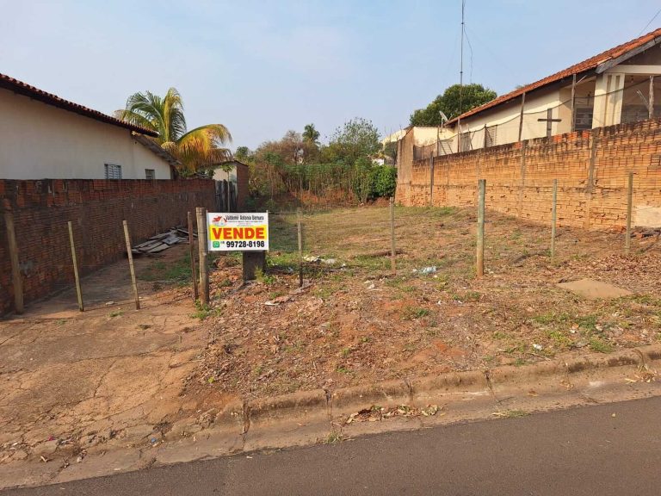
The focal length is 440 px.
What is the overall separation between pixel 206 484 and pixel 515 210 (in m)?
14.1

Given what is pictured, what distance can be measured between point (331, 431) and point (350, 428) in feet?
0.50

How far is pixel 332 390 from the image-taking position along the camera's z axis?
3791mm

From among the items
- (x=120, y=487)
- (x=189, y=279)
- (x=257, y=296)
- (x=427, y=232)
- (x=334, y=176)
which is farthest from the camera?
(x=334, y=176)

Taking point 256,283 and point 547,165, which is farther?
point 547,165

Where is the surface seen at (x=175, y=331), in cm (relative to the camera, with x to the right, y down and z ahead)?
(-198, 107, 556)

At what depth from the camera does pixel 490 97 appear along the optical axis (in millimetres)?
40219

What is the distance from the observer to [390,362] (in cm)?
423

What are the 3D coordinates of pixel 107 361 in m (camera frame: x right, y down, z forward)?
(-2.45, 1.24, 4.79)

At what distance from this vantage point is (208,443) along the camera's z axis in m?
3.36

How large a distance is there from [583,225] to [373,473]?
10.7m

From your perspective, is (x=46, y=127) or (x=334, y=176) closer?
(x=46, y=127)

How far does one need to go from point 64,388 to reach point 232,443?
2045 millimetres

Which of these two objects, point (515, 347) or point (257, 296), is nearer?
point (515, 347)

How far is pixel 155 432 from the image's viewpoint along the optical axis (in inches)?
138

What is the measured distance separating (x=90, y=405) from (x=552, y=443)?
3841 mm

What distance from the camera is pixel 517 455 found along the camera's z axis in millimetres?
2957

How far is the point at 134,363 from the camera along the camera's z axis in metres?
4.70

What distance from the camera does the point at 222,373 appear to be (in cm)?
427

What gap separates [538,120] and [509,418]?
555 inches

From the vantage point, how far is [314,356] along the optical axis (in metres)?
4.46

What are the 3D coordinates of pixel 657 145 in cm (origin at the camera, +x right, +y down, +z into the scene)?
(704, -219, 939)

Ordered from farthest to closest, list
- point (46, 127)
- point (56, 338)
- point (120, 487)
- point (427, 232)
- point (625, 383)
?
point (427, 232) → point (46, 127) → point (56, 338) → point (625, 383) → point (120, 487)
